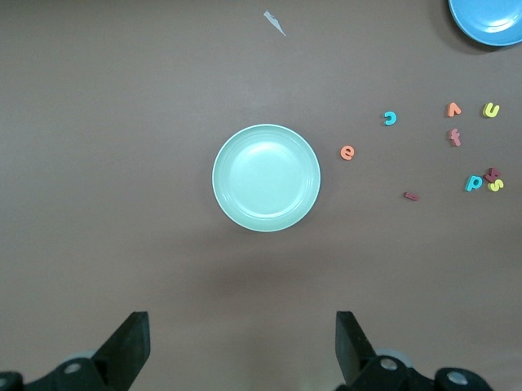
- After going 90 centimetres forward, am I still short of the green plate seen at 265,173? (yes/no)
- No
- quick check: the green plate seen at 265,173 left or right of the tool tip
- Right
